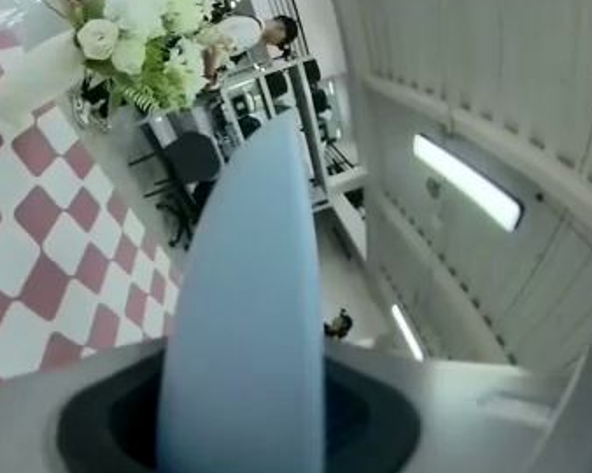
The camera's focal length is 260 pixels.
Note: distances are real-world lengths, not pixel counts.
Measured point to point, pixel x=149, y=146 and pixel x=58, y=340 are 2.72 m apart.
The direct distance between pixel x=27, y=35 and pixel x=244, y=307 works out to 2.18 m.
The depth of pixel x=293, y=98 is 2.82 m.
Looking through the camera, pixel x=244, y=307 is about 0.08 m away.
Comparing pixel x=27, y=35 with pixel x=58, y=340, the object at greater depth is pixel x=27, y=35.
